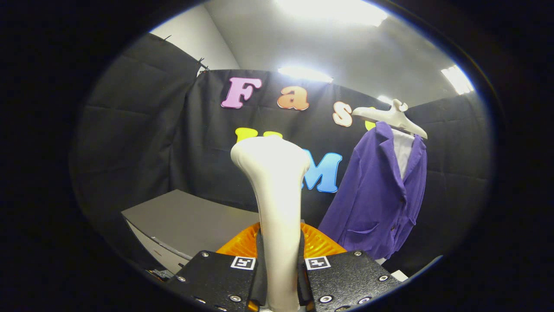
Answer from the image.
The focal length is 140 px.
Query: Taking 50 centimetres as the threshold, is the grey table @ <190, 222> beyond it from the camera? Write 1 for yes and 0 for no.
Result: 0
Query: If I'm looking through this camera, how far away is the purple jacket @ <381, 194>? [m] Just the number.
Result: 0.350
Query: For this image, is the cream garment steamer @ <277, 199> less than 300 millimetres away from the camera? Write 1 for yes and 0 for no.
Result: 1
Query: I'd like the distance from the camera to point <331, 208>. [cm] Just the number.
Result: 41.2
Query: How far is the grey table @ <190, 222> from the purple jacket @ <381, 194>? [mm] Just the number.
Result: 576
